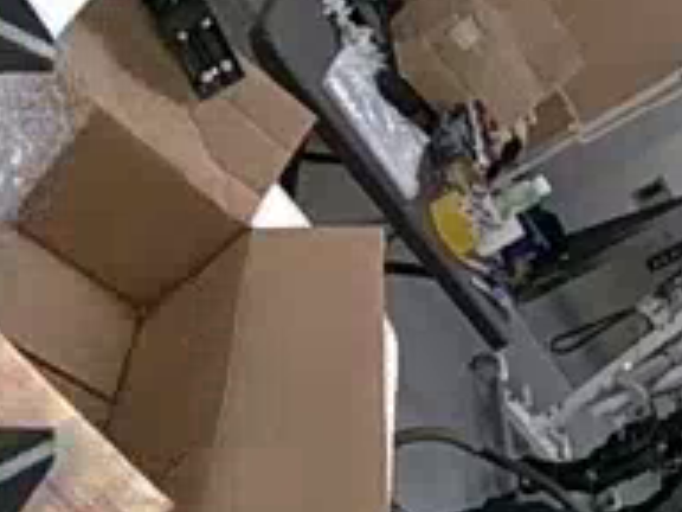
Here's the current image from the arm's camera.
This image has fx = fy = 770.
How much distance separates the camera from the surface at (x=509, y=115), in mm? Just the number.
1818
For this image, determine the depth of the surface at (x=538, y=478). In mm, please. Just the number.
1402
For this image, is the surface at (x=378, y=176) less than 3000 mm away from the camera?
yes
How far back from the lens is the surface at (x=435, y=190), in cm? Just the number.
150.2
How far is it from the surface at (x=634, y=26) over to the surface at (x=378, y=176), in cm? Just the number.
259.1
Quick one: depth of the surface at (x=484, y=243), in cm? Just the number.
151.2
